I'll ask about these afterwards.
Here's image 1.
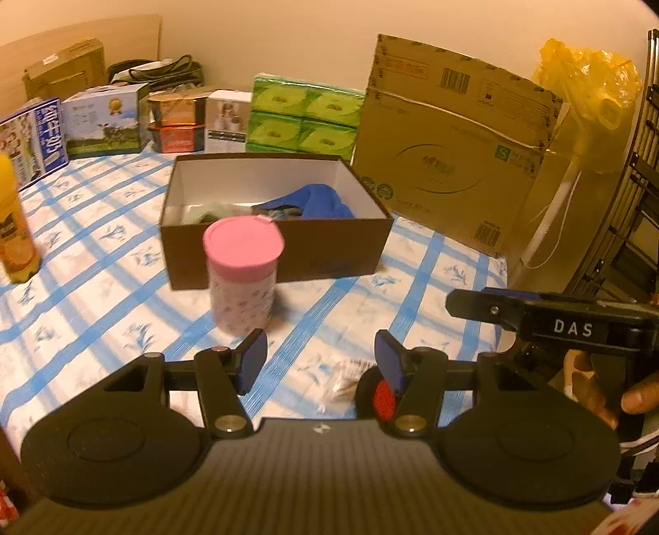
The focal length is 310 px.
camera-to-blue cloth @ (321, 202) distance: 0.538m
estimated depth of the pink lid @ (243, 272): 0.304m
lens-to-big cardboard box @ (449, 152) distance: 0.546m
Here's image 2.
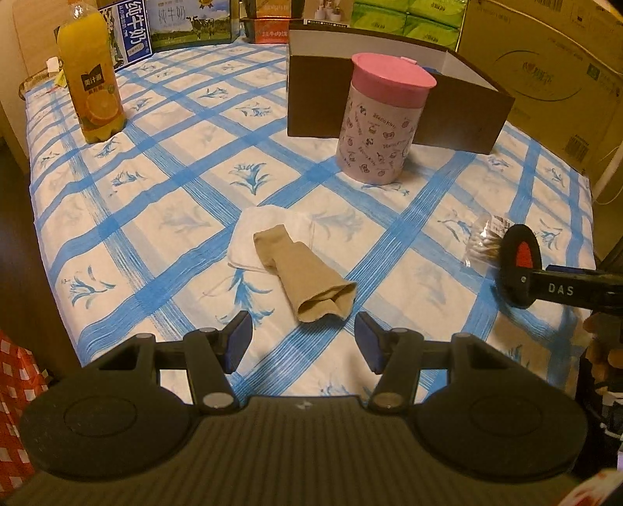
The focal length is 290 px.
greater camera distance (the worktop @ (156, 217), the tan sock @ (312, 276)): the worktop
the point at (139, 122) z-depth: 0.391m
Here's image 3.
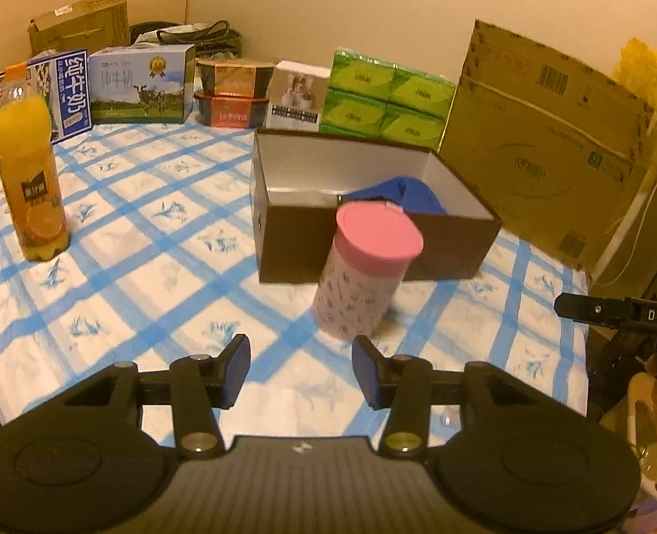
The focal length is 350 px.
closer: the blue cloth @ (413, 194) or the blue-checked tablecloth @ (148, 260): the blue-checked tablecloth
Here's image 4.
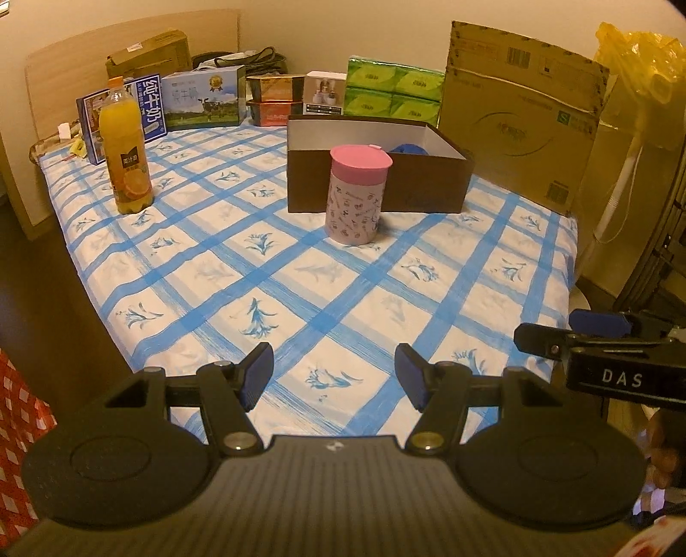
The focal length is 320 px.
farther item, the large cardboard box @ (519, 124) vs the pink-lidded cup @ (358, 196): the large cardboard box
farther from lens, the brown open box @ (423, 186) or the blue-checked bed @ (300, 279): the brown open box
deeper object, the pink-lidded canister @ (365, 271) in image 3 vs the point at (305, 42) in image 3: the point at (305, 42) in image 3
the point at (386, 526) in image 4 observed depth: 0.038m
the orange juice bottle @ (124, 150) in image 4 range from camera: 0.451m
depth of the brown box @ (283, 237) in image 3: 0.378m
